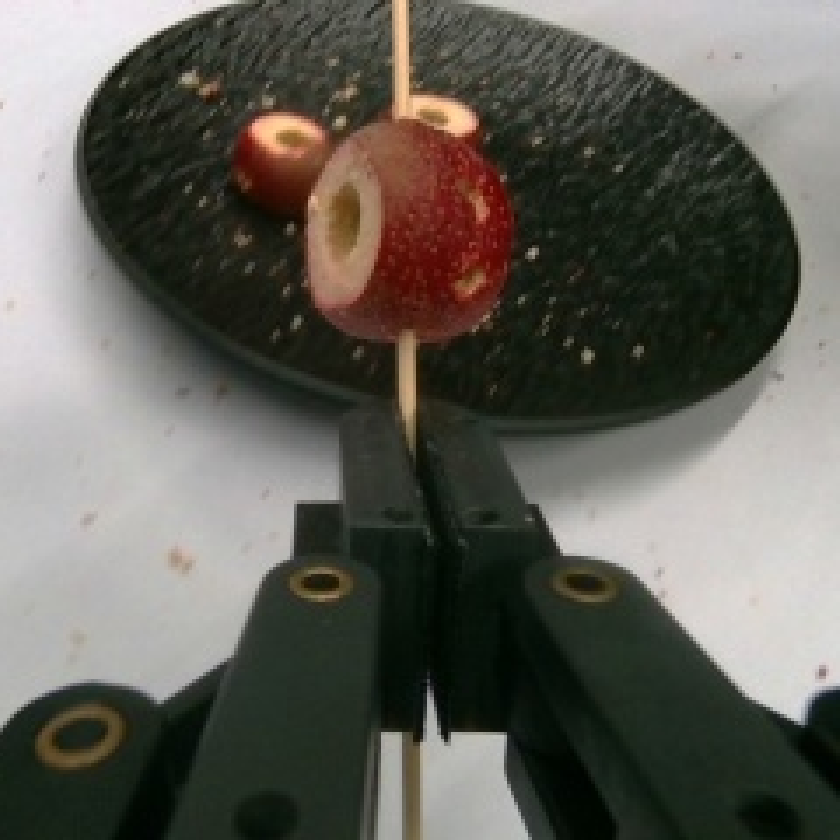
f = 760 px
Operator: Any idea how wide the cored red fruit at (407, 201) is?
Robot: 2.5 cm.
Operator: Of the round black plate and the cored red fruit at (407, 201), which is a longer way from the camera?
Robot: The round black plate.
